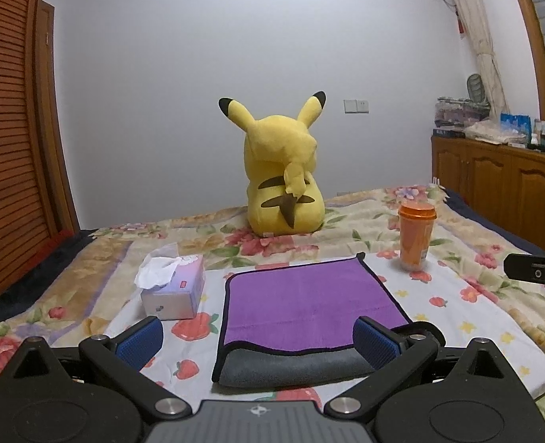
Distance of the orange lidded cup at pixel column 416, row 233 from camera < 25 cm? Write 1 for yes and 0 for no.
0
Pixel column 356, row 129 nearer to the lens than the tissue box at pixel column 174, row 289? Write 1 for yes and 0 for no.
0
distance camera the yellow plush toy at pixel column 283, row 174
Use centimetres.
About 83.4 cm.
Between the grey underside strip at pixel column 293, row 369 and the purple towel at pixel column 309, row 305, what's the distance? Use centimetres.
About 17.0 cm.
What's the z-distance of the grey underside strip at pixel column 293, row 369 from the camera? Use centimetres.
About 32.1 cm.
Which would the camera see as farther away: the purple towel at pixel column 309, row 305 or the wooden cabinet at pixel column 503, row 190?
The wooden cabinet.
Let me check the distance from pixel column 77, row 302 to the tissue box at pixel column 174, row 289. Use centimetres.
About 28.4 cm.
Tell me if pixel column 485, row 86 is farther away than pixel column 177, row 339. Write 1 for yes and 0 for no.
1
